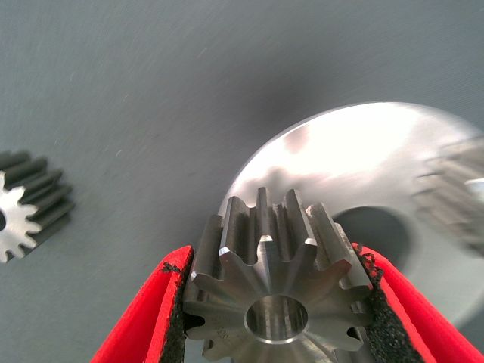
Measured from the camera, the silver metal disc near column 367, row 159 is 12 centimeters away.
